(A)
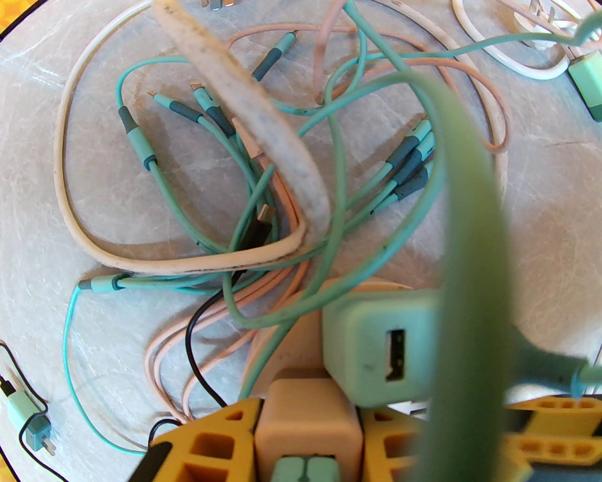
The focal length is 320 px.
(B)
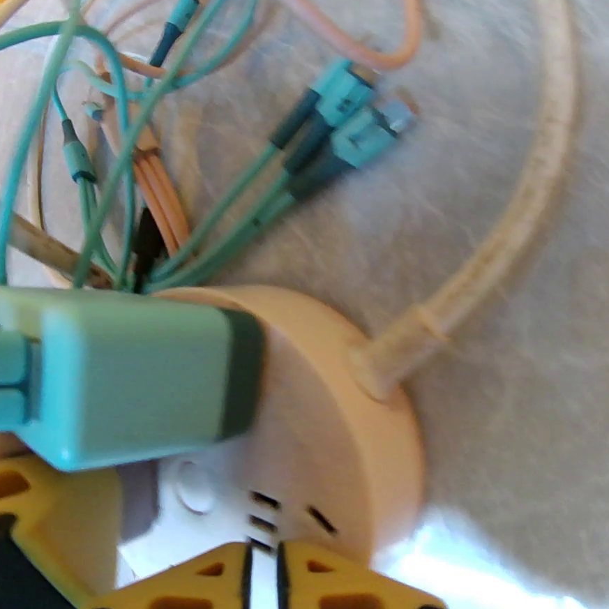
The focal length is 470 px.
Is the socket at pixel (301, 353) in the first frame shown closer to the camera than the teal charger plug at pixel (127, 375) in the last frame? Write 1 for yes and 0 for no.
0
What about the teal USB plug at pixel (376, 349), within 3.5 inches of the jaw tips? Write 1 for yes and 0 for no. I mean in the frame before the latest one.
1
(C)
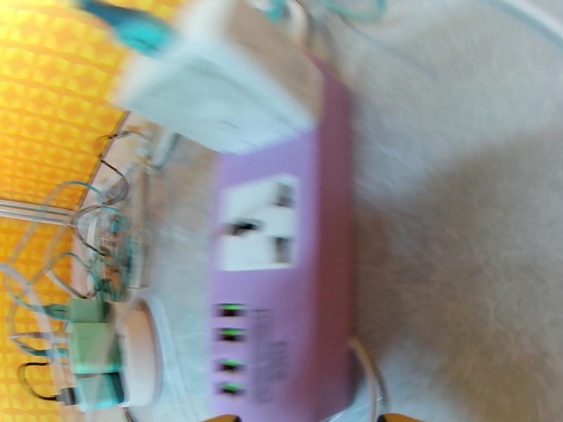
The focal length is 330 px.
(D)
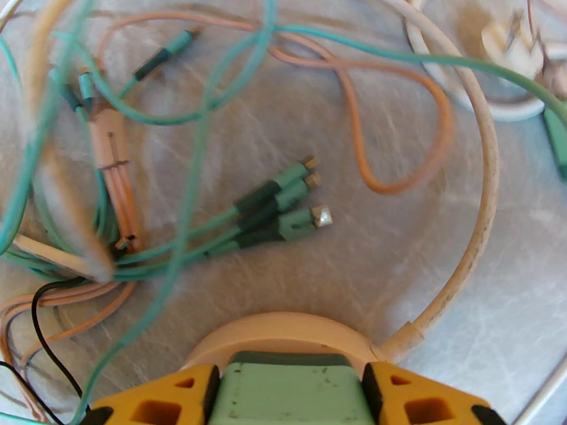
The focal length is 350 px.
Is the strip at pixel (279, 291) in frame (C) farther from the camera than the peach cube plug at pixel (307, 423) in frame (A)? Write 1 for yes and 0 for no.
1
